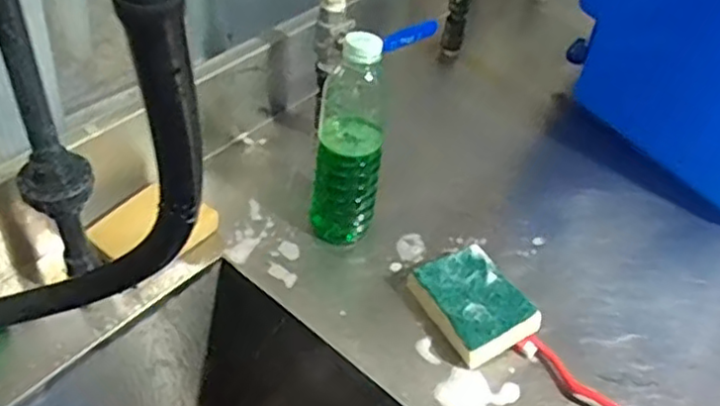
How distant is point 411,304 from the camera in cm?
62.8

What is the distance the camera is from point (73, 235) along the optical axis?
1.815 ft

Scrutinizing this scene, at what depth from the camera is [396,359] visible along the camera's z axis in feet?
1.942

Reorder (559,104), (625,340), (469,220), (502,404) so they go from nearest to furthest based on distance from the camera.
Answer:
(502,404) < (625,340) < (469,220) < (559,104)

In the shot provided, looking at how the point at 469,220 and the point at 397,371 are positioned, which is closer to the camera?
the point at 397,371

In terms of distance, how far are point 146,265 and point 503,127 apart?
20.04 inches

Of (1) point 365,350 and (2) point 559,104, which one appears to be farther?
(2) point 559,104

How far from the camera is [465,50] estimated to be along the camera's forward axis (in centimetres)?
91.4

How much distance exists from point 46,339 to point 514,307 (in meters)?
0.410

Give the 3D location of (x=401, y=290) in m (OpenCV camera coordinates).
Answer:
(0.039, 0.082, 0.640)

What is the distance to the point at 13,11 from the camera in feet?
1.349

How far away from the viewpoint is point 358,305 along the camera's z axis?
0.630 meters

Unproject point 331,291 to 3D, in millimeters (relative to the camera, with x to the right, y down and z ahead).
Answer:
(-26, 83, 639)

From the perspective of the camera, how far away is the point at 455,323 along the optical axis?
1.925 feet

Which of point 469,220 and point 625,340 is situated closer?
point 625,340

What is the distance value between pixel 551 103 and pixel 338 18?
0.324 m

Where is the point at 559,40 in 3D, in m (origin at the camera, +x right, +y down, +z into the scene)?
(0.290, -0.236, 0.989)

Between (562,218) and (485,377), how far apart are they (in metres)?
0.223

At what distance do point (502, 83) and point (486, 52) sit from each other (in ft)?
0.936

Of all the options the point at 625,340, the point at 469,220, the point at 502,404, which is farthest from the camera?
the point at 469,220

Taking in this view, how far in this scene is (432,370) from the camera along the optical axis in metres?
0.583

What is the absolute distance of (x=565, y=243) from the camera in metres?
0.706

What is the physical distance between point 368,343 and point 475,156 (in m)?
0.313
